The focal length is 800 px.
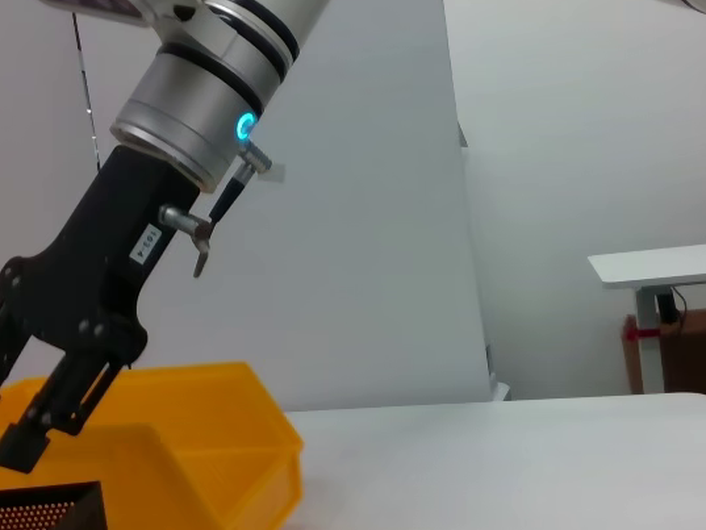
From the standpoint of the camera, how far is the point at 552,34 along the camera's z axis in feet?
7.590

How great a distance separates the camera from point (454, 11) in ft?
7.735

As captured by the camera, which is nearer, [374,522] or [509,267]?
[374,522]

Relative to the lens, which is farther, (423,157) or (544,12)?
(544,12)

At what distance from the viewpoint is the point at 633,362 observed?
2.297m

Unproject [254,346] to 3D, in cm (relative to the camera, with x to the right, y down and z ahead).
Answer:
(-10.6, 8.8, 86.1)

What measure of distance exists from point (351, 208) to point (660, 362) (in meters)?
1.368

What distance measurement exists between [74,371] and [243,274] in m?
0.492

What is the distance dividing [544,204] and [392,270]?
1651mm

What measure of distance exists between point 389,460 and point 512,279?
1828 millimetres

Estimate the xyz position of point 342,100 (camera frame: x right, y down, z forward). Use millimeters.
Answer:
(-11, -168, 814)

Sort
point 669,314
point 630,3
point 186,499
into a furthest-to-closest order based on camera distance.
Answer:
point 630,3, point 669,314, point 186,499

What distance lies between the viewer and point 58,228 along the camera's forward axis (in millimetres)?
788

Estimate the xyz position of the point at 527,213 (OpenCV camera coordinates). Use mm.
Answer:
(515, -152, 2394)

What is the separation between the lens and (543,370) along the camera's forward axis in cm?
245.1

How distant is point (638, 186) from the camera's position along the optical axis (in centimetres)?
232.9

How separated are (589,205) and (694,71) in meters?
0.454

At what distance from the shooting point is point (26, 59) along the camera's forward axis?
2.523 ft

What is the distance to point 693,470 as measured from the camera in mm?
570

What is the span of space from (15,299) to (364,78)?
0.517 meters

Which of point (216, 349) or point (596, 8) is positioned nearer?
point (216, 349)

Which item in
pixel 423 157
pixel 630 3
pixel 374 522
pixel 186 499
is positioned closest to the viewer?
pixel 186 499

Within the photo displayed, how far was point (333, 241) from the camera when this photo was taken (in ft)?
2.729
